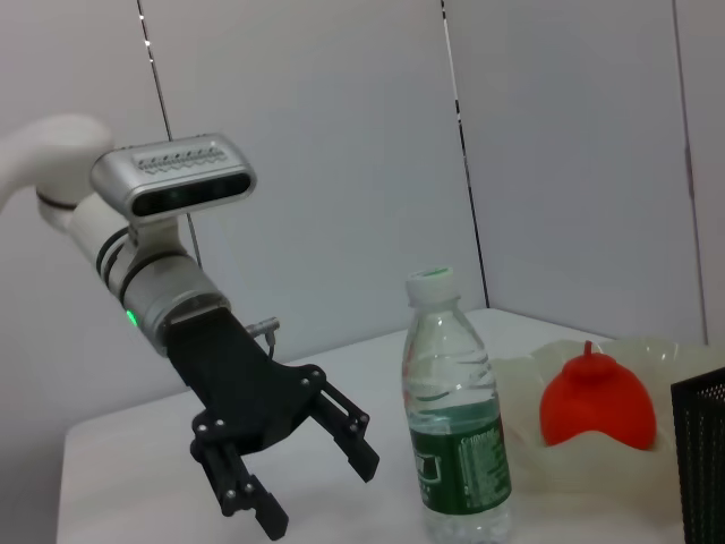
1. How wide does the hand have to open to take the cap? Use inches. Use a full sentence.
A grasp on the cap requires a jaw opening of about 1.1 inches.
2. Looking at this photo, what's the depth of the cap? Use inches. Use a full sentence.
From the lens, the cap is about 16.3 inches away.
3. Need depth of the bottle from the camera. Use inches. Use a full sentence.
The camera sees the bottle at a depth of 16.3 inches.
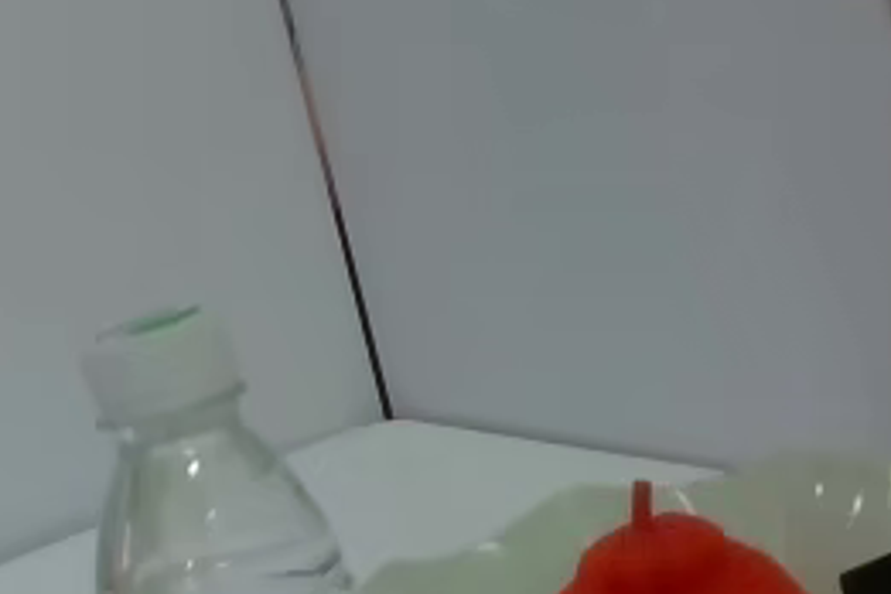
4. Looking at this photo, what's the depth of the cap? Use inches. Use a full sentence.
From the lens, the cap is about 16.7 inches away.
